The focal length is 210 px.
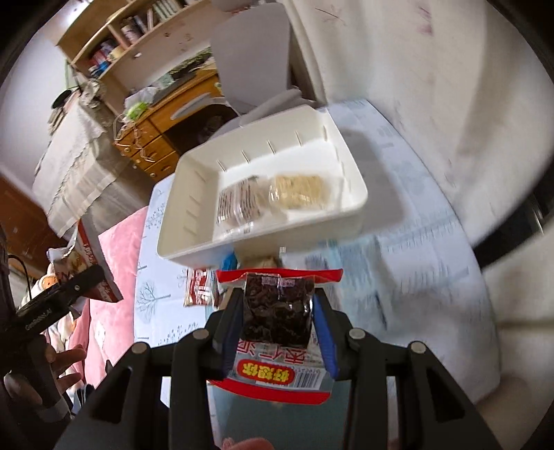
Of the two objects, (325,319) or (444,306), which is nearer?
(325,319)

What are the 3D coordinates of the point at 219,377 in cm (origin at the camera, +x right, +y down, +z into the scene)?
(-2.1, 4.9, 6.2)

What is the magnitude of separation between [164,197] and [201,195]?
163 millimetres

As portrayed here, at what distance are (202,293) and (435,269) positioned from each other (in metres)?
0.356

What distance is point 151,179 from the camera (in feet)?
4.546

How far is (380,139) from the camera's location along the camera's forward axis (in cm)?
35.5

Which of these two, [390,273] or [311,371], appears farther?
[390,273]

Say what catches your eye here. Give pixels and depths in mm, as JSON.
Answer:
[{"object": "pale crumbly cake", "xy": [298, 190], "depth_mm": 327}, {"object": "red-and-white packet", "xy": [199, 287], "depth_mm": 329}, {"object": "smaller red-edged packet", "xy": [277, 312], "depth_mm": 109}, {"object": "printed wrapper", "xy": [239, 204], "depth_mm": 330}]

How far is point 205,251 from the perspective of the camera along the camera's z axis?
0.280m

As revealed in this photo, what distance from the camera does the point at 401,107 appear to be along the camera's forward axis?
28.7 cm

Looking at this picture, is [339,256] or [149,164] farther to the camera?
[149,164]

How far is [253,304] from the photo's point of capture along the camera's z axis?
0.112 m

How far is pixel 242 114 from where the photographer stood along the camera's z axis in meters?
0.937

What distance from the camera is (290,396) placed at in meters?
0.098

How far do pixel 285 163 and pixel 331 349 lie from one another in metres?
0.380

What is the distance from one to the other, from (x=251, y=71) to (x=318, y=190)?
0.679 m

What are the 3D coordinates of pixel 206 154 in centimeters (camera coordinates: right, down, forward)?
(-15.2, -18.0, 40.9)

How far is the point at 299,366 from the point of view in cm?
10.0
